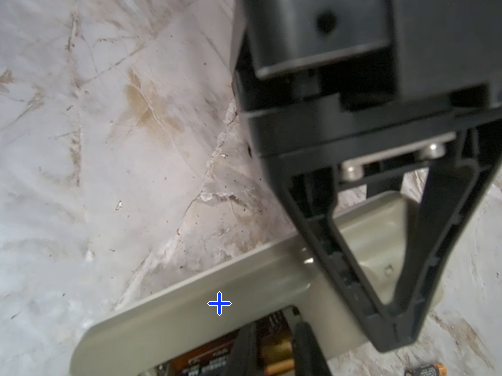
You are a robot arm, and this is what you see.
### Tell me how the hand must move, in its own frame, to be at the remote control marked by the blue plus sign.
0.017 meters left, 0.012 meters up, 0.004 meters forward

